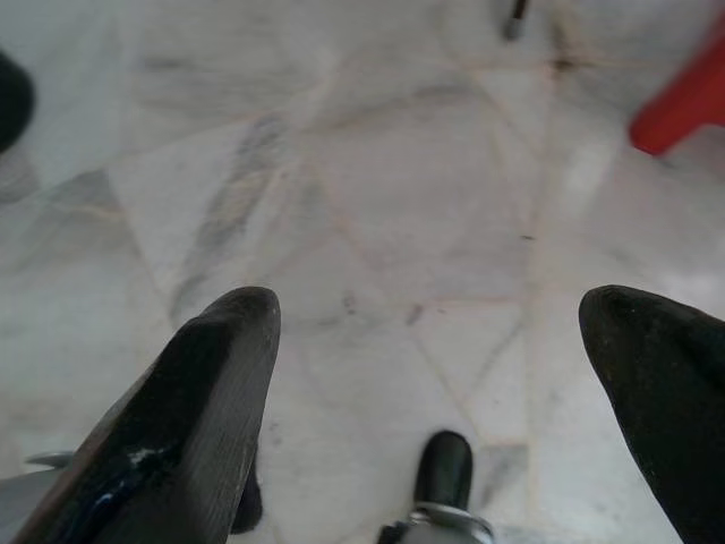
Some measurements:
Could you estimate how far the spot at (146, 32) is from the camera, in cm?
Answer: Approximately 90.3 cm.
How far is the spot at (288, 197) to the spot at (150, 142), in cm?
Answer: Approximately 30.6 cm.
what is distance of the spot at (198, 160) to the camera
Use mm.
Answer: Approximately 827 mm.
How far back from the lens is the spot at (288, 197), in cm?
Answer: Approximately 77.5 cm.
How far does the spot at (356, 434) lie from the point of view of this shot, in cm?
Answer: Approximately 66.0 cm.
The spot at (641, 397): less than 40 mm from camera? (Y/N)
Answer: N.
